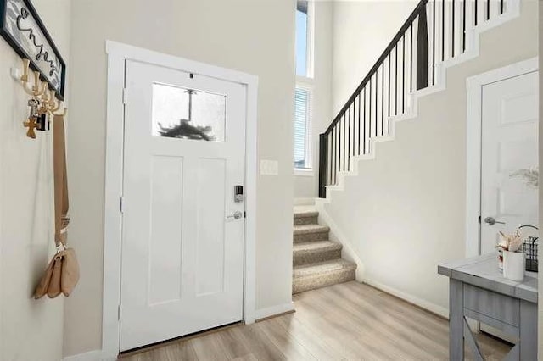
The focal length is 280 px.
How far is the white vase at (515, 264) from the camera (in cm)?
131.0
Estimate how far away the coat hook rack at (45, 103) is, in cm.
107.0
